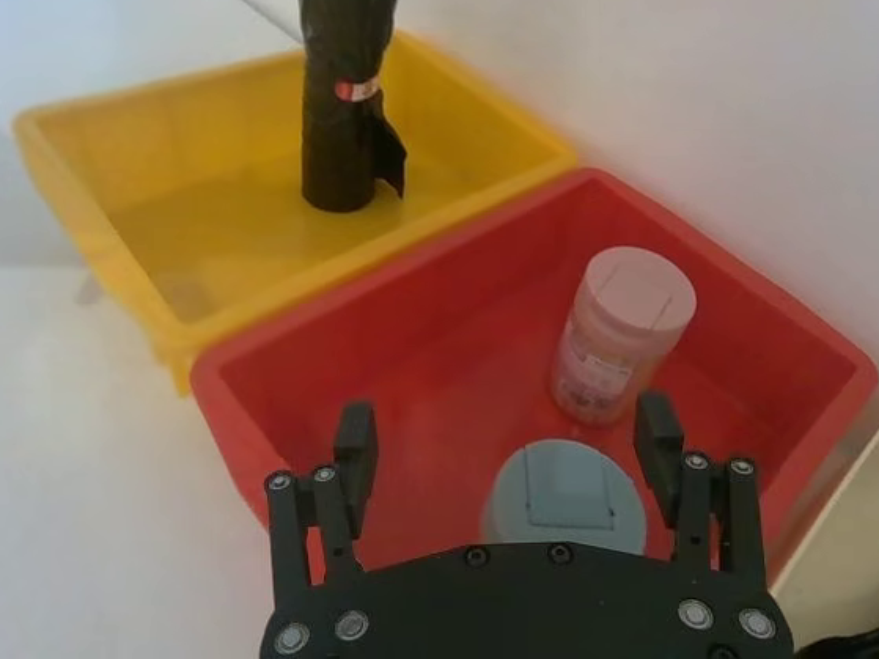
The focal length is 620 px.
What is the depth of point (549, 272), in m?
0.38
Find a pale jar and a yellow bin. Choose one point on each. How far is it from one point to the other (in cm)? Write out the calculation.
Pale jar: at (621, 331), depth ≈ 26.0 cm
Yellow bin: at (115, 252), depth ≈ 24.7 cm
Gap across the image ≈ 20.9 cm
Depth gap = 26.0 − 24.7 = 1.3 cm
Straight-line distance = √(gap across the image² + depth gap²) = √(20.9² + 1.3²) = 20.9 cm
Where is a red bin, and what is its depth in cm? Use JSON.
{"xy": [503, 438], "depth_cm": 30.0}
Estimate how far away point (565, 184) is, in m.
0.34
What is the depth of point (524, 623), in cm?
10.0
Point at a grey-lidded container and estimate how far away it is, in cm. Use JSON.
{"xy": [566, 494], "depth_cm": 19.5}
